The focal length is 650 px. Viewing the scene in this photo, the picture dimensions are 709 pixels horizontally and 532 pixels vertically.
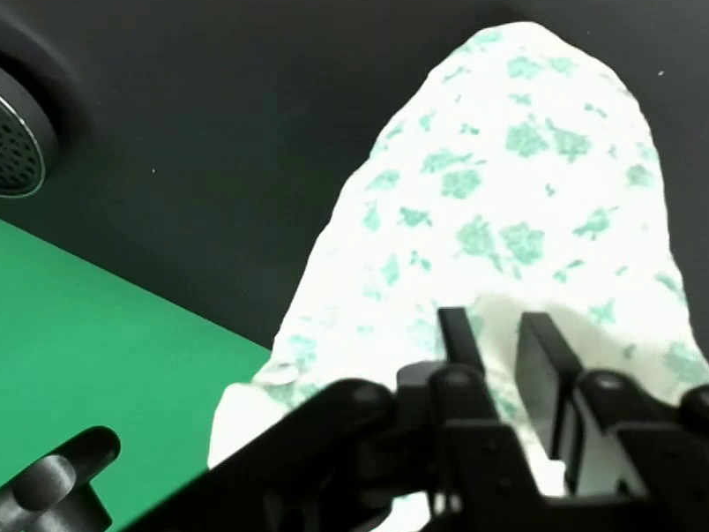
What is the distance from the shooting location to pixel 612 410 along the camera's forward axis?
0.115 m

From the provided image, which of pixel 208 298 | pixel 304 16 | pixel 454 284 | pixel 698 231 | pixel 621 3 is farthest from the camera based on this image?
pixel 208 298

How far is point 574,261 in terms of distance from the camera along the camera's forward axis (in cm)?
17.6

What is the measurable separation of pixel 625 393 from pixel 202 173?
0.317 meters

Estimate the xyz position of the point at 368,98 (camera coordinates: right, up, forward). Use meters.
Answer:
(0.007, 0.084, 0.324)

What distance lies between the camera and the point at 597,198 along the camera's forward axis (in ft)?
0.602

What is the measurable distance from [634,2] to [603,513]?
0.761 feet

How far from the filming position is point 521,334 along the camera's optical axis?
16.5 centimetres

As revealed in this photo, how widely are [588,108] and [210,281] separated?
12.79 inches

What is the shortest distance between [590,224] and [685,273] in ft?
0.667

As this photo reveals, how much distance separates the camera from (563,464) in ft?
0.472

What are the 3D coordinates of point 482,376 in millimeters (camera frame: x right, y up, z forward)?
(26, -22, 130)

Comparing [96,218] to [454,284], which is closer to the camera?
[454,284]

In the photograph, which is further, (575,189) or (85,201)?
(85,201)

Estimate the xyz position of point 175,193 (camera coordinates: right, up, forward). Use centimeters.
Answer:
(-11.2, 4.5, 41.2)

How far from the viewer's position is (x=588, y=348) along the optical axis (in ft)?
0.532

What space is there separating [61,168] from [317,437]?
37.6 cm

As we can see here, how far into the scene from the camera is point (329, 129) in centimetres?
34.4

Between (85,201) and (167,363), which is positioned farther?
(167,363)

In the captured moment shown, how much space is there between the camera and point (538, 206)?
18.5 centimetres

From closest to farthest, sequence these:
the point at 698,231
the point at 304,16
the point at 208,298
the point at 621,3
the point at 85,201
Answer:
the point at 621,3 → the point at 304,16 → the point at 698,231 → the point at 85,201 → the point at 208,298

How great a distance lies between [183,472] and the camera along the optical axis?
1.606 feet

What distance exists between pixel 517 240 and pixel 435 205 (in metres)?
0.027
